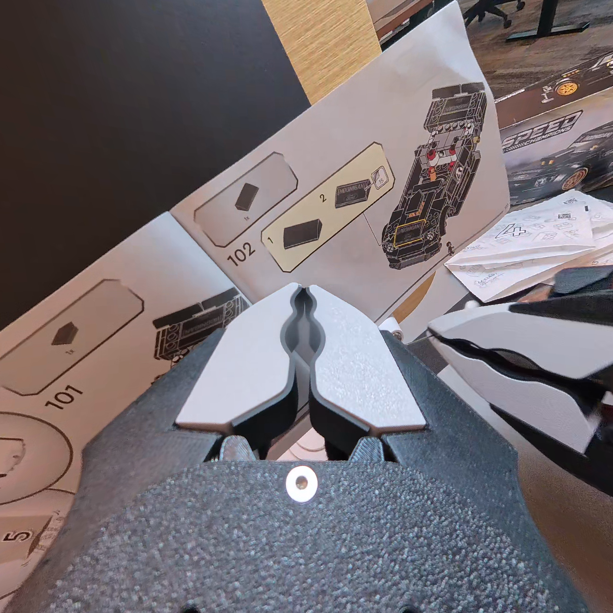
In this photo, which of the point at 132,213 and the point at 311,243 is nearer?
the point at 132,213

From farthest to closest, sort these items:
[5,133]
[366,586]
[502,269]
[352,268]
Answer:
[502,269] → [352,268] → [5,133] → [366,586]

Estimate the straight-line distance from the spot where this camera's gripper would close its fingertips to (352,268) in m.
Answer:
0.030

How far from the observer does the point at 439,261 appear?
0.166 m

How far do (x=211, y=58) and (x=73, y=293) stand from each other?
10.3cm

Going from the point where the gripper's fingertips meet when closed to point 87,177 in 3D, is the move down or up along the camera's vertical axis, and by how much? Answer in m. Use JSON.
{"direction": "up", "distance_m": 0.038}

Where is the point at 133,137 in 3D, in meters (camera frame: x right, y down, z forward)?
(-0.064, -0.063, 0.095)

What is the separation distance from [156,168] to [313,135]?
0.227ft

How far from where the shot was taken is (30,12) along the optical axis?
0.078m

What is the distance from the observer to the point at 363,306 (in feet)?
0.508

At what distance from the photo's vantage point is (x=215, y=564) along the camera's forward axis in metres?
0.040

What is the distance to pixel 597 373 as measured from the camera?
0.356ft

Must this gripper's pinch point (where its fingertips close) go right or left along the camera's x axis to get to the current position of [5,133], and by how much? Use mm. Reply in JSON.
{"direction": "left", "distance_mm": 96}

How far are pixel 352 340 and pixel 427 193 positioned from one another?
0.111m

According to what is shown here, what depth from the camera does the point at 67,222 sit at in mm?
95

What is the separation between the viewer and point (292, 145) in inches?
4.60

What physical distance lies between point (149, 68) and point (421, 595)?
0.156m

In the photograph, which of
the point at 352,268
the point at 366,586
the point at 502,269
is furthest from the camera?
the point at 502,269

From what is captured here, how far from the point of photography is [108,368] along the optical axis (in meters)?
0.106

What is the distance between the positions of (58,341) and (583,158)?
0.508 m

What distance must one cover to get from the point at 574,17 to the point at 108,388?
147.70 inches

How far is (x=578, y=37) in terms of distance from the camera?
186.6 cm

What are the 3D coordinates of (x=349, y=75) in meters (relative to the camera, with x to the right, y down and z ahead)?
(0.020, -0.106, 0.119)

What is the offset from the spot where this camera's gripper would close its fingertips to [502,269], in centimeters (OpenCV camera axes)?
(24.3, -3.6, 17.5)

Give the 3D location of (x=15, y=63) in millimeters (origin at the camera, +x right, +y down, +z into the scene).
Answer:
(-90, -75, 80)

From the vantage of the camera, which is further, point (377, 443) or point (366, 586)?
point (377, 443)

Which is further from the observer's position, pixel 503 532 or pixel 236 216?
pixel 236 216
